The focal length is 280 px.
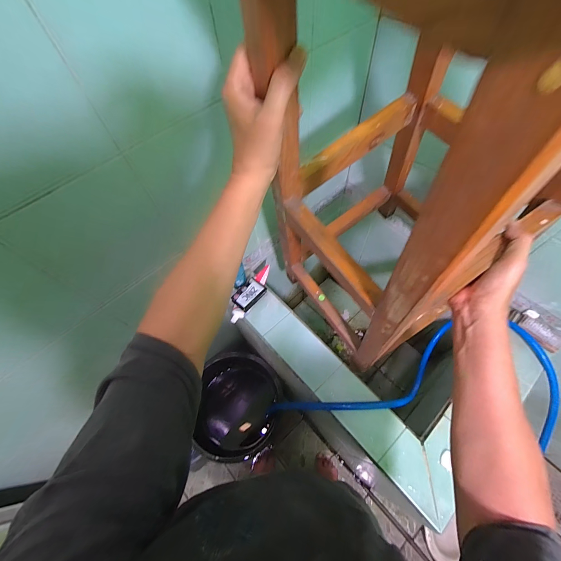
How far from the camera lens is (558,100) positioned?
3.68 inches

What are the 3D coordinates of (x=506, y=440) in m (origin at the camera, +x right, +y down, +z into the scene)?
(0.254, 0.181, 0.315)

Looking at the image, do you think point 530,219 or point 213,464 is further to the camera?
point 213,464

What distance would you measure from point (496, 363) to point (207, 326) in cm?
35.1

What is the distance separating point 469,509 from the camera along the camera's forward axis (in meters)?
0.324

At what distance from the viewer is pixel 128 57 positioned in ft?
1.189

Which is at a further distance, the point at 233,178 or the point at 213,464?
the point at 213,464

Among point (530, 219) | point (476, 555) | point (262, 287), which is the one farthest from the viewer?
point (262, 287)

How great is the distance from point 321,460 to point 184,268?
135.1 centimetres

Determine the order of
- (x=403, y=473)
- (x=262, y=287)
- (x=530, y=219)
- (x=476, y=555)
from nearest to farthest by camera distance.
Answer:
(x=476, y=555), (x=530, y=219), (x=403, y=473), (x=262, y=287)

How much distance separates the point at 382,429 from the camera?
665mm

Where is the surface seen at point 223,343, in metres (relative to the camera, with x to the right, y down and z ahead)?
(-0.242, 0.267, 1.190)

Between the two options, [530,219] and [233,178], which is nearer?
[233,178]

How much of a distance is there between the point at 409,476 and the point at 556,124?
748mm

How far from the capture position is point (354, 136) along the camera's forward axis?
446 millimetres

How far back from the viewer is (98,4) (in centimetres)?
31.3

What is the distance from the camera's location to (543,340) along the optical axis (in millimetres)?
729

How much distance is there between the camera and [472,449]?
1.094 ft

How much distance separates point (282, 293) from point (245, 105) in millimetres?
1010

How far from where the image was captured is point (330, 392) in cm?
71.3

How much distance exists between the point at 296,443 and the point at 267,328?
85.4 centimetres

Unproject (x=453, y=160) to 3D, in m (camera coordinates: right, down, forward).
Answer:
(0.087, -0.060, 0.141)

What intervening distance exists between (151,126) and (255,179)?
24.1 centimetres
